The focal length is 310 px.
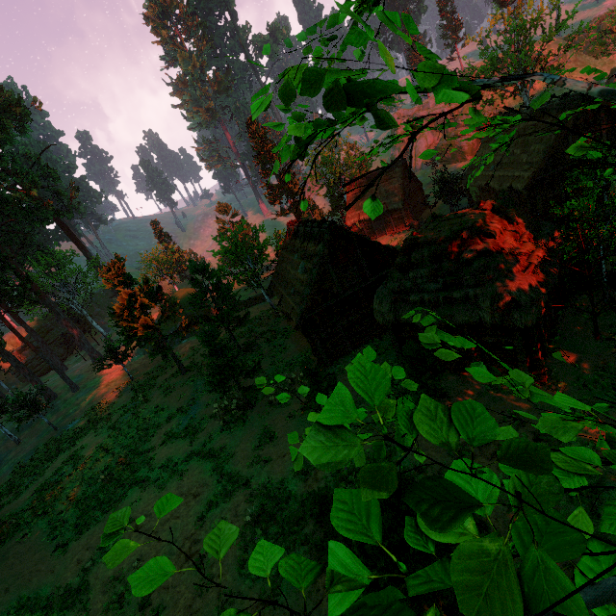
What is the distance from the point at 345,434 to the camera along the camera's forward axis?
4.32ft

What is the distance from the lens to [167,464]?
1834 centimetres

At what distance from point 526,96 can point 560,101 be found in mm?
16342

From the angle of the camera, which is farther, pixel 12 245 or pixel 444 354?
pixel 12 245

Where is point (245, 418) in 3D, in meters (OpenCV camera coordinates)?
(-3.89, 6.90, 19.30)

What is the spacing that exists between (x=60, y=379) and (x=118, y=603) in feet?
134

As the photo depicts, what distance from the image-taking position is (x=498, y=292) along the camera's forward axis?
11.2 meters

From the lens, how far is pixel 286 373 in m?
20.1

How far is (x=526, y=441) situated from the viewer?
1385mm

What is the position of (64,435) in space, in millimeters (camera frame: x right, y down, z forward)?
(-22316, 11710, 28281)

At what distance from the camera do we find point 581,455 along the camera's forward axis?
1931 mm

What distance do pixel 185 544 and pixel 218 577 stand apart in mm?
2663

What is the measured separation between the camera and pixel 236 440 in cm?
1786

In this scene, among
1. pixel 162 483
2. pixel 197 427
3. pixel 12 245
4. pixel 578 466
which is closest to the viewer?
pixel 578 466

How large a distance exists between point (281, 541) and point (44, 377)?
54.2 metres

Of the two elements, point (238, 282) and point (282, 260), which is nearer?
point (282, 260)

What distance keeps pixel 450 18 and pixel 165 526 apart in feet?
298

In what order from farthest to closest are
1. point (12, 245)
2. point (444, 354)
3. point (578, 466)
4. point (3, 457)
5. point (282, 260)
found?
point (12, 245) > point (3, 457) > point (282, 260) > point (444, 354) > point (578, 466)

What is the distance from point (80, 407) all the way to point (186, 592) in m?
29.0

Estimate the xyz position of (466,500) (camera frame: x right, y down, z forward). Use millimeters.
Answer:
(560, 679, 1090)

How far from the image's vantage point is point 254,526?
40.9 ft

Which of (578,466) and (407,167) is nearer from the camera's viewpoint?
(578,466)

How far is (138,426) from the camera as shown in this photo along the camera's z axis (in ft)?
75.8
